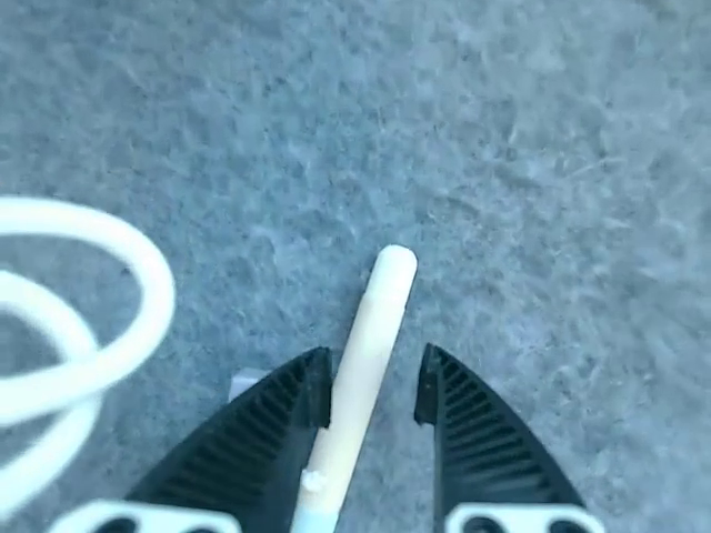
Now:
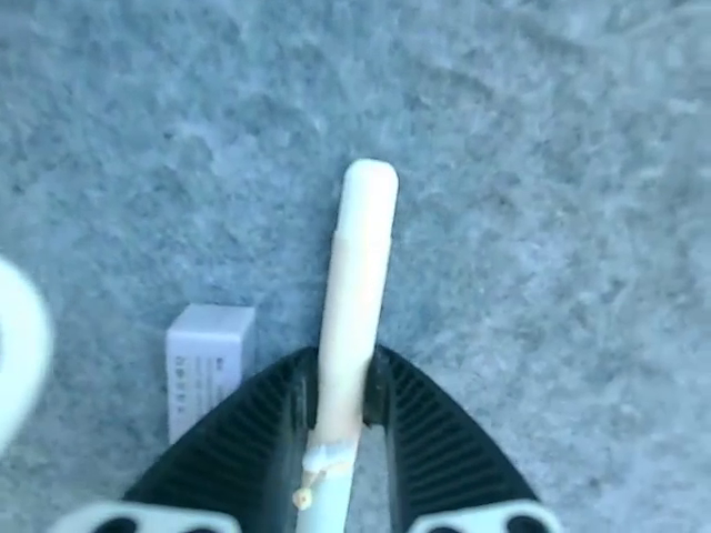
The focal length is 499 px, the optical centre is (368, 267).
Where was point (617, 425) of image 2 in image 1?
[611, 501]
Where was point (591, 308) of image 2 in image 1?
[572, 381]
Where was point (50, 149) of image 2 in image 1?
[157, 243]
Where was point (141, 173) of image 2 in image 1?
[220, 262]
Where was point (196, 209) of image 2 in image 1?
[256, 289]
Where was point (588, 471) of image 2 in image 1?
out of view
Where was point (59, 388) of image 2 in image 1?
[114, 443]
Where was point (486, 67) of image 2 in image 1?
[472, 196]
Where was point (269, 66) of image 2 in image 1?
[322, 192]
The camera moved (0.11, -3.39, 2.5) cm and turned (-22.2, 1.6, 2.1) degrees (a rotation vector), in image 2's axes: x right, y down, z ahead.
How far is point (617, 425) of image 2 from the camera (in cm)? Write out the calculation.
In image 1: (611, 501)
Lens distortion: small
Without the rotation = (611, 501) rotated by (22.2, -1.6, -2.1) degrees = (577, 283)
Parallax in y = 283 - 425 = -142 px
Pixels from centre = 283 - 267 = 16 px
Depth = (focal length * move down - pixels from centre * move ahead) / parallax = (499 * (-3.39) - 16 * 2.5) / (-142) = (-1691.61 - 40) / (-142) = -1731.61 / (-142) = 12.2 cm
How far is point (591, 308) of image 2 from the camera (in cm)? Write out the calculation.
In image 1: (572, 381)
Lens distortion: small
Without the rotation = (572, 381) rotated by (22.2, -1.6, -2.1) degrees = (554, 178)
Parallax in y = 178 - 308 = -130 px
Pixels from centre = 178 - 267 = -89 px
Depth = (focal length * move down - pixels from centre * move ahead) / parallax = (499 * (-3.39) - (-89) * 2.5) / (-130) = (-1691.61 - (-222.5)) / (-130) = -1469.11 / (-130) = 11.3 cm
